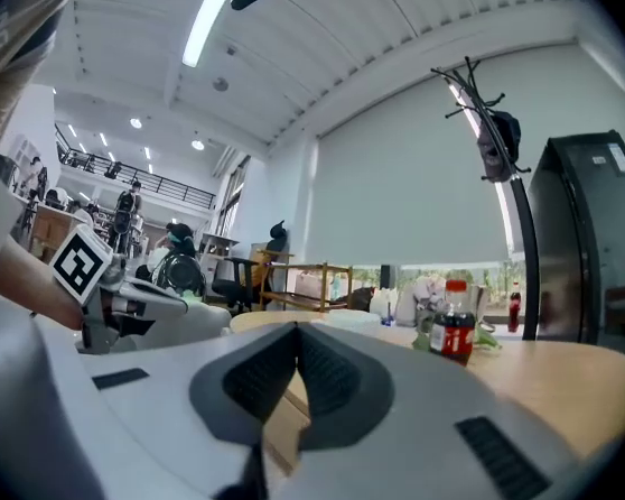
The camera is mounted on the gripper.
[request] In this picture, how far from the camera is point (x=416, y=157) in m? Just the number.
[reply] 1.18
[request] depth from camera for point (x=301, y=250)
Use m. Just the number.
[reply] 1.95
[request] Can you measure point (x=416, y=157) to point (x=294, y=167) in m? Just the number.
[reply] 1.56
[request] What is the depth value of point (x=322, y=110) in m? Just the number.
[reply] 1.86
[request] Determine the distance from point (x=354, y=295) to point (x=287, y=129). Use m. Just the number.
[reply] 2.78
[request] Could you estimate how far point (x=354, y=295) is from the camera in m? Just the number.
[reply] 1.20
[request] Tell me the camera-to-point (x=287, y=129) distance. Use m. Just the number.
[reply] 2.45
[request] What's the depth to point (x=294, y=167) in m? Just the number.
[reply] 2.18
